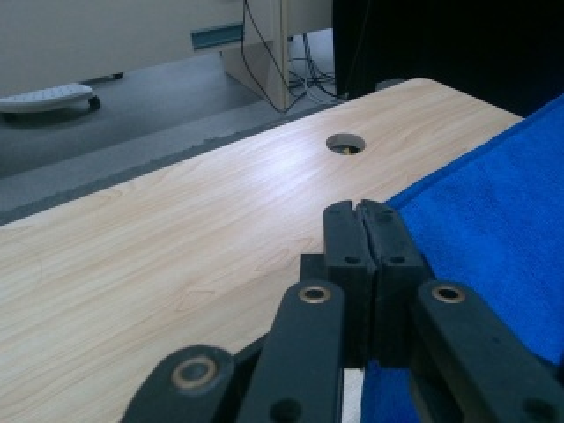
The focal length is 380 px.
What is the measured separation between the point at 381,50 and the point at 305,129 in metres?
1.179

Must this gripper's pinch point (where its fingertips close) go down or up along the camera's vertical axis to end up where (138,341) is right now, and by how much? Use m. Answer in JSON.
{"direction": "down", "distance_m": 0.085}

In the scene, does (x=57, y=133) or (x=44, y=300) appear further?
(x=57, y=133)

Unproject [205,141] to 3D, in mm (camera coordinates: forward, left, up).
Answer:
(1571, 303, 280)

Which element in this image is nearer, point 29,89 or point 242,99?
point 29,89

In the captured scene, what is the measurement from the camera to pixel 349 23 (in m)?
1.447

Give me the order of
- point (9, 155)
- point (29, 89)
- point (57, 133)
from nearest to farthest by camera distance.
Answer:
point (29, 89)
point (9, 155)
point (57, 133)

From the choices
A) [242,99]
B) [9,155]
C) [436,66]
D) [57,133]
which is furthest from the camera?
[242,99]

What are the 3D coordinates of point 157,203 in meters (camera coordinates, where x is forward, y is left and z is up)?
(0.397, 0.124, 0.008)

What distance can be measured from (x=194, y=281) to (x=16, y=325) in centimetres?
12.8

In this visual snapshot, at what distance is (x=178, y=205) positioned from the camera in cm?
39.3

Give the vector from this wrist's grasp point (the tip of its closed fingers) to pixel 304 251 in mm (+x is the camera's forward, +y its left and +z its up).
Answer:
(228, 0, -28)

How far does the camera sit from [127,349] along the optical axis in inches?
10.96

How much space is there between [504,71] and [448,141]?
93.2 cm

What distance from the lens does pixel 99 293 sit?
1.037ft

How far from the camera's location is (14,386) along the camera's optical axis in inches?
10.37

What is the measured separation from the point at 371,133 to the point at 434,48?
108.3cm

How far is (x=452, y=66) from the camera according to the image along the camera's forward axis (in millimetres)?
1315

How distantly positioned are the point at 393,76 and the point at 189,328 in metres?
1.553

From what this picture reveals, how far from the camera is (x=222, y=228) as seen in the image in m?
0.366

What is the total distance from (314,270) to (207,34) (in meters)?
1.529

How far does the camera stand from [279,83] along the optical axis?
1.713 m

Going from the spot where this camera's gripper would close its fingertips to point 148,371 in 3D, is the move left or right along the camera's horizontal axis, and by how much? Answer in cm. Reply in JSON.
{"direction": "left", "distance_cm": 10.9}

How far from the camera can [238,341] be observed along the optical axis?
10.95 inches

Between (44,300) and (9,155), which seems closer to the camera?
(44,300)

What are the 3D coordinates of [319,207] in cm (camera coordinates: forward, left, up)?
(38.4, -3.9, 0.4)

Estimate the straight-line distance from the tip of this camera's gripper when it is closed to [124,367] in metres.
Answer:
0.223
